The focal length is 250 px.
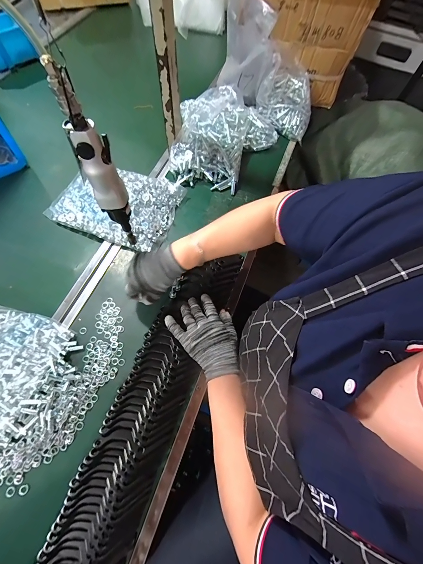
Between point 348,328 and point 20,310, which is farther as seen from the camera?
point 20,310

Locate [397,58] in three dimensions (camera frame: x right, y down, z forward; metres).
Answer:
(1.151, -1.384, 1.528)

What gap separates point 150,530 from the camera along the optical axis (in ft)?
1.215

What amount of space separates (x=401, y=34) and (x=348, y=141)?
114.4 centimetres

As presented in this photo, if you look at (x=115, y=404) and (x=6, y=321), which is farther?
(x=6, y=321)

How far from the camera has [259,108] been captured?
2.382 ft

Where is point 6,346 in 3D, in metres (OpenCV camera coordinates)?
(-0.361, 0.113, 0.435)

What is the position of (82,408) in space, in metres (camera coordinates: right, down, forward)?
(-0.220, 0.216, 0.422)

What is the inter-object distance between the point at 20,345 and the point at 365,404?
0.520 meters

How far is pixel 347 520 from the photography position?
0.183 m

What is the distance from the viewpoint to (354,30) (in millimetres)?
626

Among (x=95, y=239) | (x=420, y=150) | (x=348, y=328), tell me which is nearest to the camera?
(x=348, y=328)

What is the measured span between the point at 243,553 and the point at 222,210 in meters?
0.591

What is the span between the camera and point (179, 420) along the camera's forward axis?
1.398ft

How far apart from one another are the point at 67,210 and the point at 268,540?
2.149 ft

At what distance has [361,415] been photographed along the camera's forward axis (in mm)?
202

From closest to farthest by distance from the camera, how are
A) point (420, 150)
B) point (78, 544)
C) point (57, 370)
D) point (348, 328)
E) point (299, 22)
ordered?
point (348, 328)
point (78, 544)
point (57, 370)
point (299, 22)
point (420, 150)

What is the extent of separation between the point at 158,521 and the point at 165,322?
0.302 meters

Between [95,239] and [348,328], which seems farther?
[95,239]

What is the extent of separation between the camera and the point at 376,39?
1.450m

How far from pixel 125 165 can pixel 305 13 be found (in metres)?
0.600

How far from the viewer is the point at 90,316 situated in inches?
19.30

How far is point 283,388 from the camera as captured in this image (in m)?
0.249
